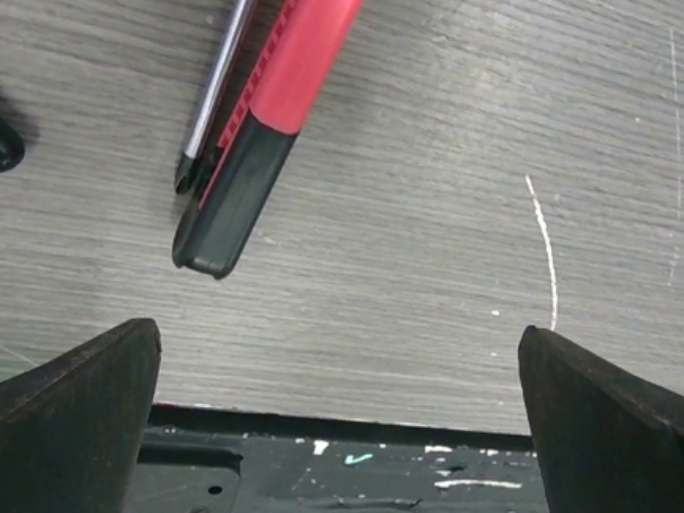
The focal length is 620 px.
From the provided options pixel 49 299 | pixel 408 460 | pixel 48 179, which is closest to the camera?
pixel 48 179

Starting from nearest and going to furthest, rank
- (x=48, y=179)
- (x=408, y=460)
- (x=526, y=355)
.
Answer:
(x=526, y=355) < (x=48, y=179) < (x=408, y=460)

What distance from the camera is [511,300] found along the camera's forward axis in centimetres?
24.4

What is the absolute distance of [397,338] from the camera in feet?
0.803

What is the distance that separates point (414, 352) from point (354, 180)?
8.4cm

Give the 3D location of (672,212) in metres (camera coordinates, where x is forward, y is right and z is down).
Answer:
(0.232, 0.125, -0.017)

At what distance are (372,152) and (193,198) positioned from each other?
0.188 feet

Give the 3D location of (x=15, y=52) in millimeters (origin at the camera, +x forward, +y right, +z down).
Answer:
(163, -86, -54)

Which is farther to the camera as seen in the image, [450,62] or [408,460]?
[408,460]

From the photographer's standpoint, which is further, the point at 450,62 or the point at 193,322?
the point at 193,322

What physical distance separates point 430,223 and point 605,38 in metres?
0.079

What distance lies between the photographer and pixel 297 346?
238 millimetres

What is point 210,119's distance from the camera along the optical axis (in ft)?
0.578

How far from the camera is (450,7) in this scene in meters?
0.176

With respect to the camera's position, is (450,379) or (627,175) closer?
(627,175)

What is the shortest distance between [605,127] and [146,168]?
5.89 inches

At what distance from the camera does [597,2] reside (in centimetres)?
18.2

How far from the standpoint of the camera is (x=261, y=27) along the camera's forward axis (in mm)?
170

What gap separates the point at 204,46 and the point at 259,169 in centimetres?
3.8

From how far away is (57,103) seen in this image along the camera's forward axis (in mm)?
172

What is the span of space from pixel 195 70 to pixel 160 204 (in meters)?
0.044

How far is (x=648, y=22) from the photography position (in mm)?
188

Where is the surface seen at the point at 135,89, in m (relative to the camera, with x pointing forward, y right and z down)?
(0.174, -0.058, -0.047)
